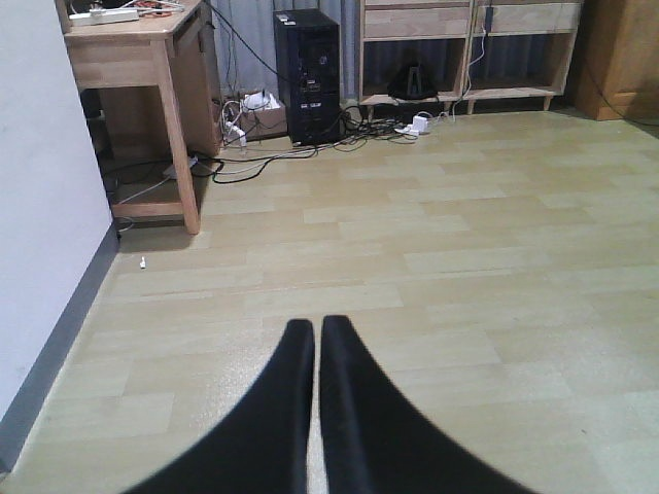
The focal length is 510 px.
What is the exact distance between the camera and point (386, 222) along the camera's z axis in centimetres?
196.0

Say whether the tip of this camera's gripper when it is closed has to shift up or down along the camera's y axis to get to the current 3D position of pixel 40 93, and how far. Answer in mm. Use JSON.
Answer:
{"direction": "up", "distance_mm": 381}

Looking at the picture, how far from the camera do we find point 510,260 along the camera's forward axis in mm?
1712

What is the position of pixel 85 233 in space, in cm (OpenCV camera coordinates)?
(-72.6, 2.0, 157.8)

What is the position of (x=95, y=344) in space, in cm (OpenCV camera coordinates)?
(-63.1, 32.9, 143.0)

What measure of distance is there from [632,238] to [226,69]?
6.974 ft

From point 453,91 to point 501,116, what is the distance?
315 mm

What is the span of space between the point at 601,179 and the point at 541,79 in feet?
3.675

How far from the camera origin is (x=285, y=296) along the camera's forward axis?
1582mm

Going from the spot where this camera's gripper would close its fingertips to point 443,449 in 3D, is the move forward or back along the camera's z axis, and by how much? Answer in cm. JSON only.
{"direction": "back", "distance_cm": 5.2}

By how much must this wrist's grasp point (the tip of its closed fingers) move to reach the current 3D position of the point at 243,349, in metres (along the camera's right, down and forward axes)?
(-0.212, 0.306, 1.271)

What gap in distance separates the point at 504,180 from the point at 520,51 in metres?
1.288

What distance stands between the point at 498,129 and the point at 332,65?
100.1 cm

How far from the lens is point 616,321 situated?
1.445 m

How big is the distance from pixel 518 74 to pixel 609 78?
0.566m

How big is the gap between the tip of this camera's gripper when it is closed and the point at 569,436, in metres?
1.224

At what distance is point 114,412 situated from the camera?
1.225 metres

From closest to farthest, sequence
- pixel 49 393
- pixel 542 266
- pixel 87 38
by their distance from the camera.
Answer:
pixel 49 393 < pixel 87 38 < pixel 542 266

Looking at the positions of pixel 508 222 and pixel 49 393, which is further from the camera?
pixel 508 222

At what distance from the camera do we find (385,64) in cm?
300.2

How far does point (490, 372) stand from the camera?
1.296 m

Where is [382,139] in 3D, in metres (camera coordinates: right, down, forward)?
(0.330, -0.467, 2.725)

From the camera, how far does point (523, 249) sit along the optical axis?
177.3 cm

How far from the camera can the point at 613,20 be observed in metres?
2.627

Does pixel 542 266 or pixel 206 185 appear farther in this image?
pixel 206 185

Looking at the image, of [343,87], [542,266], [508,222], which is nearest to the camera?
[542,266]

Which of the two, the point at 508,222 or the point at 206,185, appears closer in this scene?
the point at 508,222
